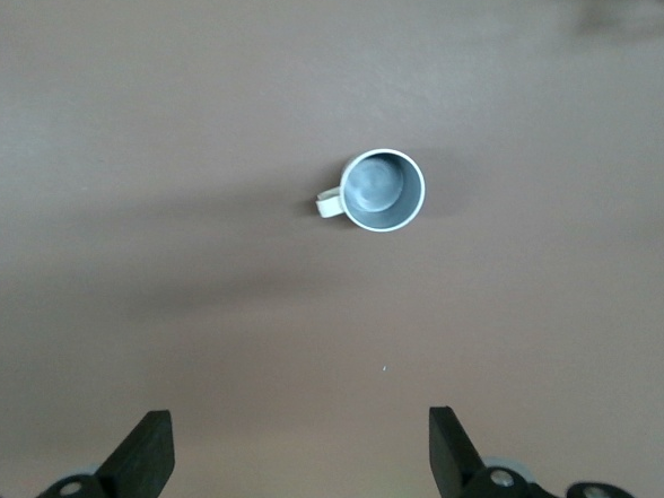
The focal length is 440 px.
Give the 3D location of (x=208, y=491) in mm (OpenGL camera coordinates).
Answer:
(-185, -364, -645)

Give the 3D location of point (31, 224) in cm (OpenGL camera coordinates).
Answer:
(-37.3, 3.1, -53.7)

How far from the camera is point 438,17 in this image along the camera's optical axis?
0.480 metres

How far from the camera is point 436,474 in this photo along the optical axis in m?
0.138

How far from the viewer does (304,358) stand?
587 mm

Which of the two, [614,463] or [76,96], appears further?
[614,463]

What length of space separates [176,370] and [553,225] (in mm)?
527

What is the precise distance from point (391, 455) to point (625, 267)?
408 millimetres

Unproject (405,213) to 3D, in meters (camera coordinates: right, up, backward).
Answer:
(0.080, 0.038, -0.474)

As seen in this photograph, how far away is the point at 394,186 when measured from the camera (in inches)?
20.75

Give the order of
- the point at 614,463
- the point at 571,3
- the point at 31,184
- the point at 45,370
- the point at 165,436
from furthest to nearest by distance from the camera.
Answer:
the point at 614,463, the point at 45,370, the point at 31,184, the point at 571,3, the point at 165,436

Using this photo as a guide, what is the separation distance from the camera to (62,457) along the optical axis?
0.626 meters

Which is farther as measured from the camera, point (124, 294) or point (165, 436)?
point (124, 294)

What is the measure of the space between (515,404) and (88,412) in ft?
1.972

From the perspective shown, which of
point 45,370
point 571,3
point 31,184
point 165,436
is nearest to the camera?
point 165,436

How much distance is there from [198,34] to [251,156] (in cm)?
14.2

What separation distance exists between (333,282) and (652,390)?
1.552ft

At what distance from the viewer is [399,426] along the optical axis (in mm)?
615

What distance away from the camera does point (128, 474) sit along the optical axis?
11.6cm

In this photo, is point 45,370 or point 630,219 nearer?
point 630,219

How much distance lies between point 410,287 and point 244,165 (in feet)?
0.841

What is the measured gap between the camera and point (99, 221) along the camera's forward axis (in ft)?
1.760

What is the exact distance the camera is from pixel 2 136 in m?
0.509
